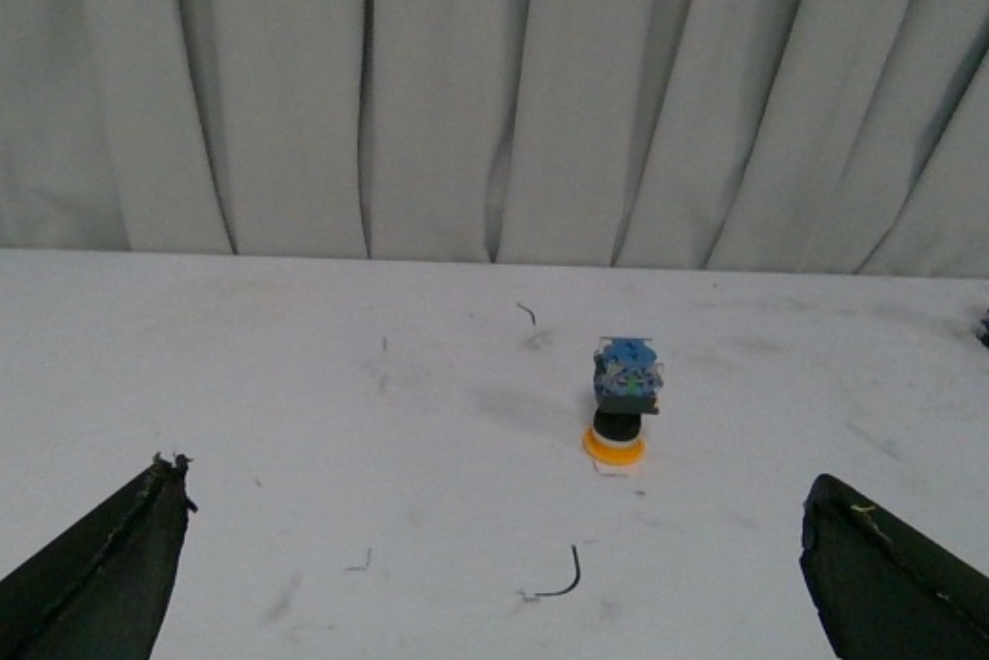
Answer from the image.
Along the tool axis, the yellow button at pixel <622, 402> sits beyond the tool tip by 287 millimeters.
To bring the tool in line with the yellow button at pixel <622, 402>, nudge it right.
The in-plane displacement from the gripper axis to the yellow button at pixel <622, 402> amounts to 115 millimeters to the right and 206 millimeters down.
